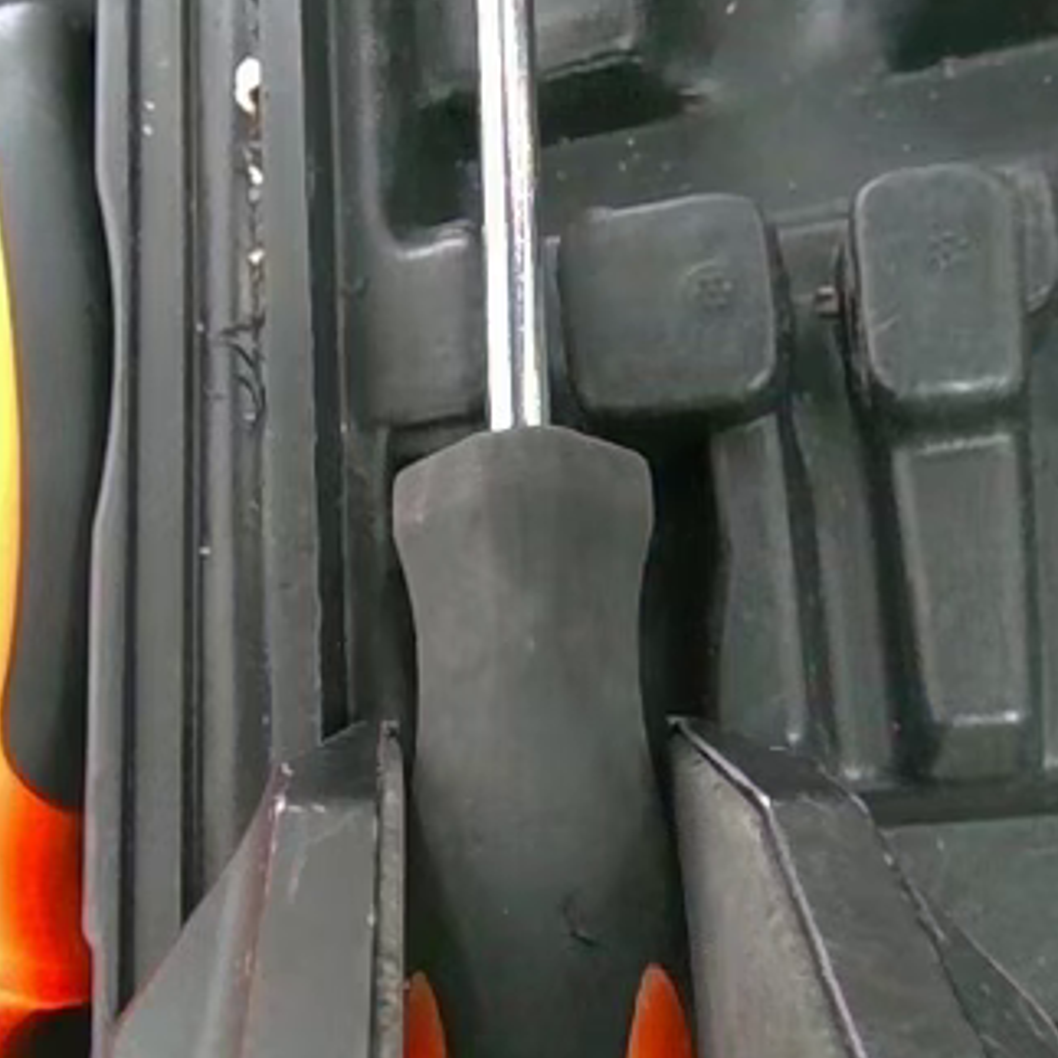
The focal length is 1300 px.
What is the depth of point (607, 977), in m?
0.083
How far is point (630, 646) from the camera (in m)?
0.088
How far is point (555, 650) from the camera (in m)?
0.086
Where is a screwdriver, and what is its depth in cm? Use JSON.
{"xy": [542, 882], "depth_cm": 8.4}
